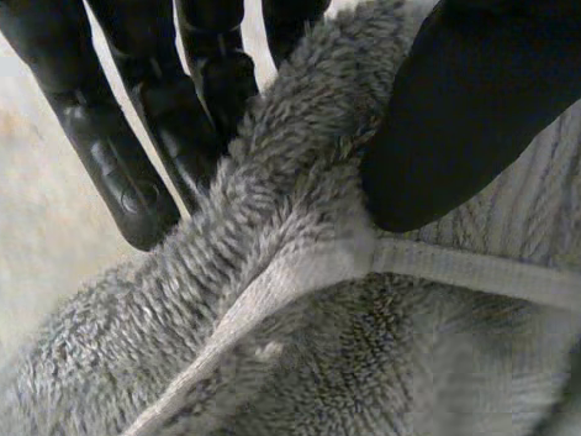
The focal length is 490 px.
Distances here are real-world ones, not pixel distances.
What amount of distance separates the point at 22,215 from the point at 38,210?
0.052 ft

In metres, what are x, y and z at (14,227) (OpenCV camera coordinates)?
(-0.271, 0.010, 0.465)

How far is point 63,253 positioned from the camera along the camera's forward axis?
47.1 centimetres

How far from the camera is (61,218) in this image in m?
0.472

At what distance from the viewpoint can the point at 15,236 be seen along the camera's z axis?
46.5cm

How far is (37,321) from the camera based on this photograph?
465mm

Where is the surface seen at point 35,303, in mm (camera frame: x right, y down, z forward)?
(-252, 84, 466)

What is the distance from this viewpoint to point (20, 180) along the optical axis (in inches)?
18.39

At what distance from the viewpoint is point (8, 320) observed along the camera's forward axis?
0.461 meters

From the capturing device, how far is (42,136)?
0.472 metres

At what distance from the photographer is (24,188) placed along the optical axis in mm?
467

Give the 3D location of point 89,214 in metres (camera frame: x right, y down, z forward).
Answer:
(-0.200, -0.004, 0.476)

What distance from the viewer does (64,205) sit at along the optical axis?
1.552 ft
